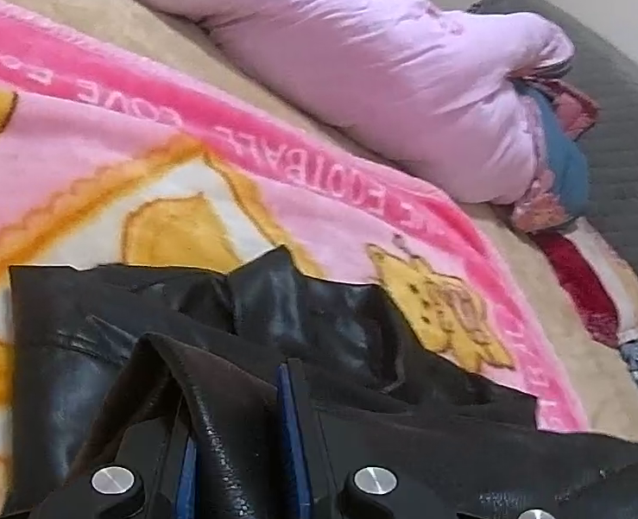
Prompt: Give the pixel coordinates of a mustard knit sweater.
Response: no mustard knit sweater in this image

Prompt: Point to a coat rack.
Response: coat rack not visible

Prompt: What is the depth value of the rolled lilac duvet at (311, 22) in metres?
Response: 0.756

